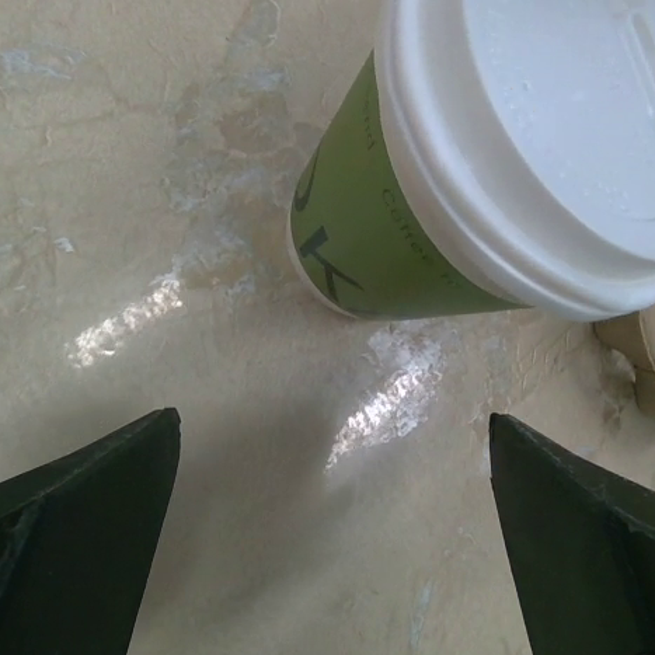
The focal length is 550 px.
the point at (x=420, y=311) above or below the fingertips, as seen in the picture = above
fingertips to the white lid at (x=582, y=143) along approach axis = 0.008 m
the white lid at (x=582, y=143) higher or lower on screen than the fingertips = higher
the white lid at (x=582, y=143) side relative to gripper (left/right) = right
